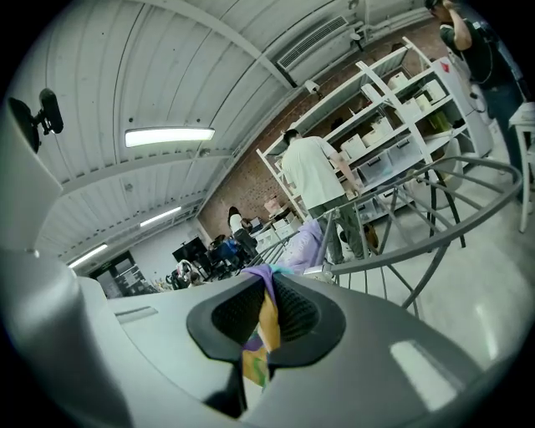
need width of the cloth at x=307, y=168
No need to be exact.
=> Best guess: 42 cm.
